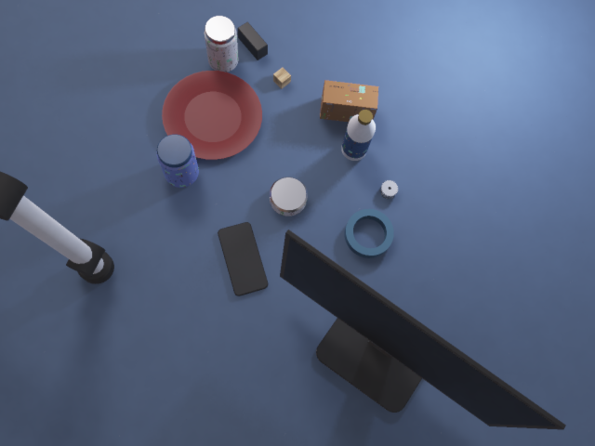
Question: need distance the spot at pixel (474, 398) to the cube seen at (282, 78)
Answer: 2.7 ft

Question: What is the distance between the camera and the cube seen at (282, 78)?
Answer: 4.8 ft

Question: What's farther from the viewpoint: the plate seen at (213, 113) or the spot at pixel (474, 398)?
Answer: The plate seen at (213, 113)

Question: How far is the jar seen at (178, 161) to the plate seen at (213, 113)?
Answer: 0.7 ft

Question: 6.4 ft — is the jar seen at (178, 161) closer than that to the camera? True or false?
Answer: True

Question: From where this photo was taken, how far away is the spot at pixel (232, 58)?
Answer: 4.7 ft

